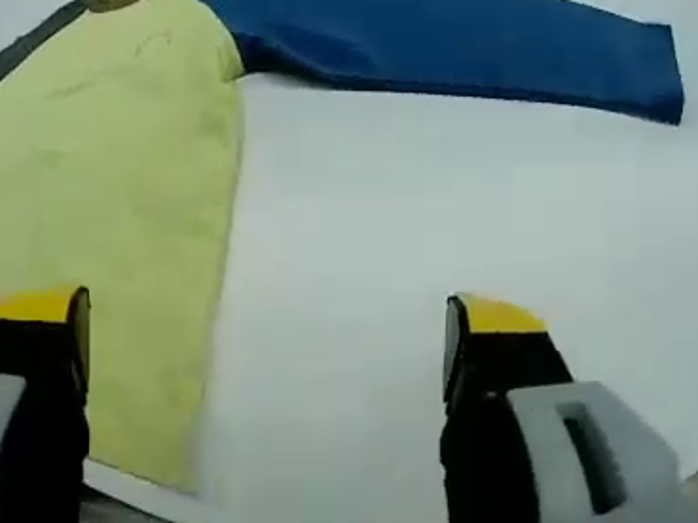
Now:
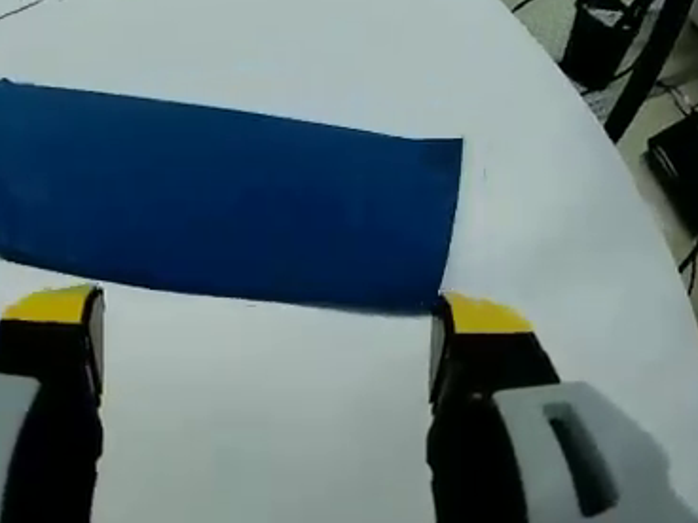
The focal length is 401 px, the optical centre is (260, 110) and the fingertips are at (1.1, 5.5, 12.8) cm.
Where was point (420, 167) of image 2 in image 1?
[646, 40]
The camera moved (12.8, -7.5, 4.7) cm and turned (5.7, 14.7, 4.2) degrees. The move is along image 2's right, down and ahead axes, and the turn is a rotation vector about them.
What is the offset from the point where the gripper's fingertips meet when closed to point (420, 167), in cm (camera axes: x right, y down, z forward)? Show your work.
Match in image 1: (646, 40)
Lens distortion: too large to triangulate
Depth ~ 18.2 cm
Right of the camera ~ 7.7 cm
Down from the camera ~ 2.8 cm
Offset = (right, down, depth) - fingertips = (7.7, 2.8, 18.2) - (1.1, 5.5, 12.8) = (6.6, -2.7, 5.4) cm
Between the fingers? no
